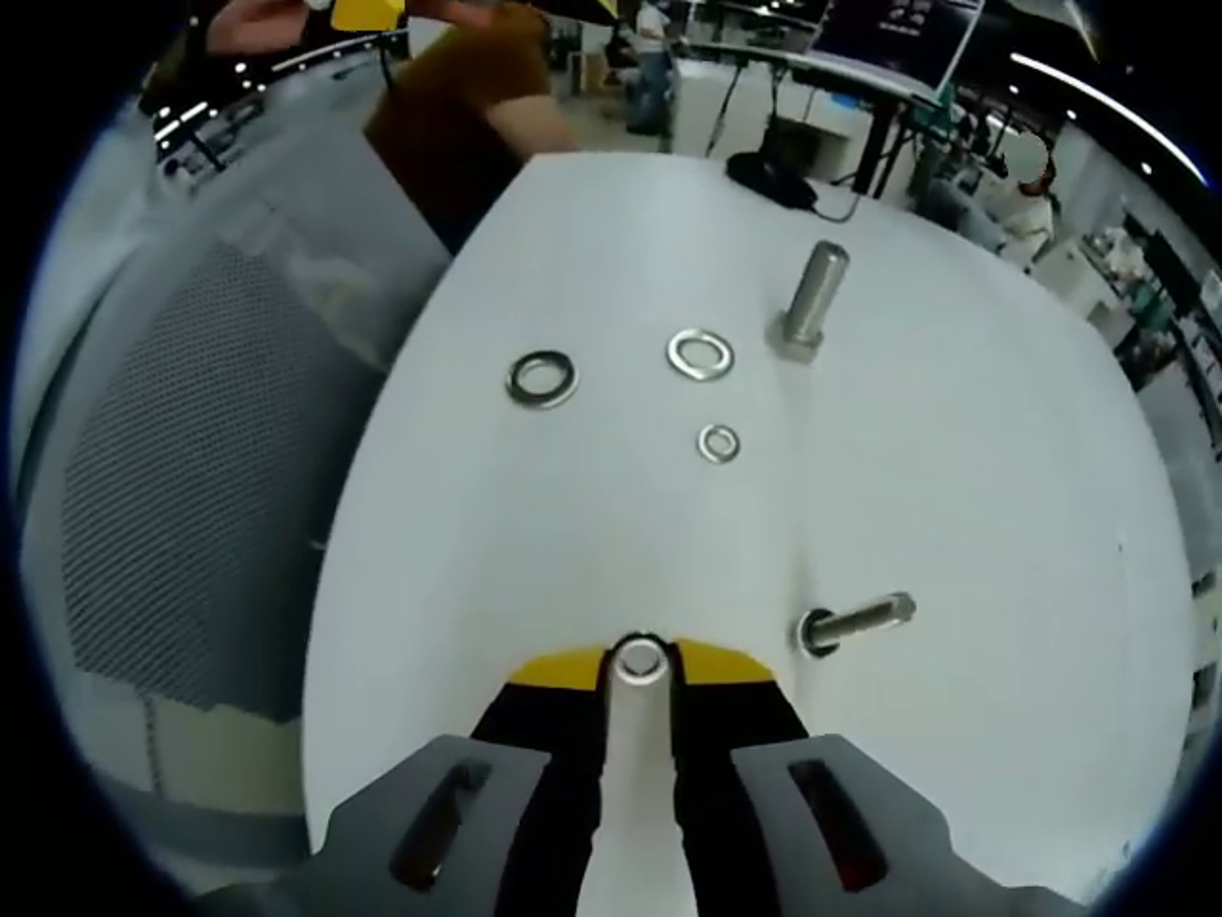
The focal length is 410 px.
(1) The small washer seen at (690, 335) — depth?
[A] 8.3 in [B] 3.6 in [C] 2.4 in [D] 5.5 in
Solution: [A]
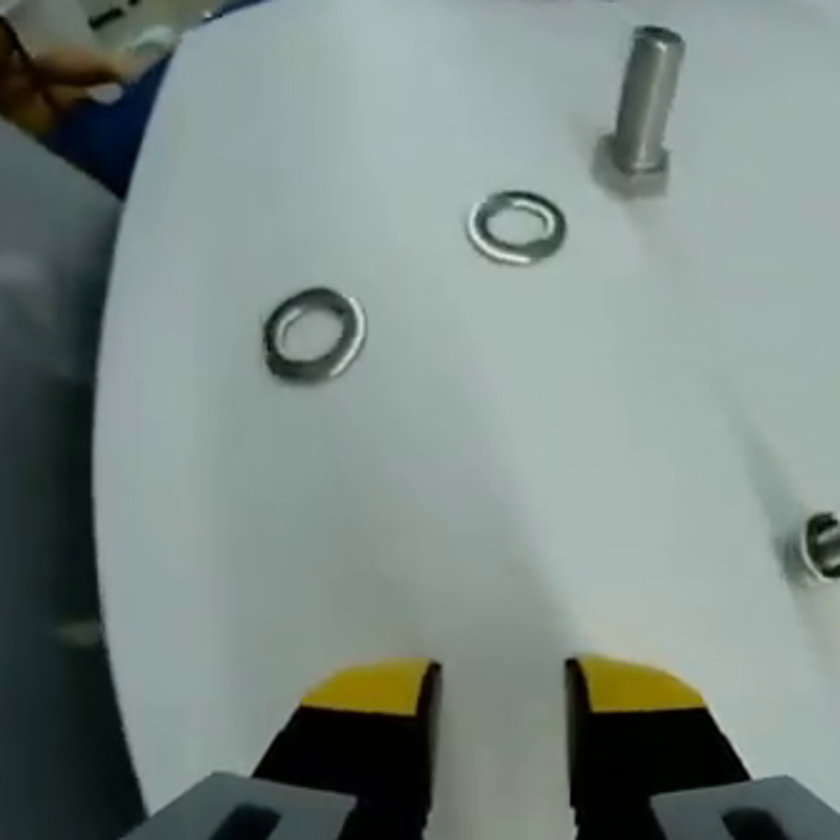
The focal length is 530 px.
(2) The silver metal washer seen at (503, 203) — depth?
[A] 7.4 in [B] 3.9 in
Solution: [A]
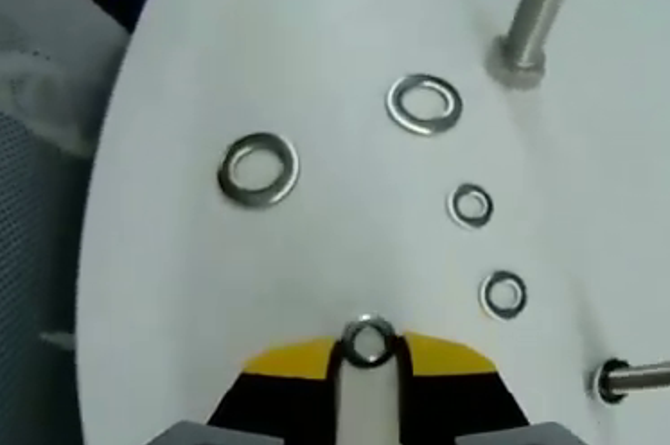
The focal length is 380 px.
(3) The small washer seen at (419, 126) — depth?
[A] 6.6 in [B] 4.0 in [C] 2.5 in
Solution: [A]
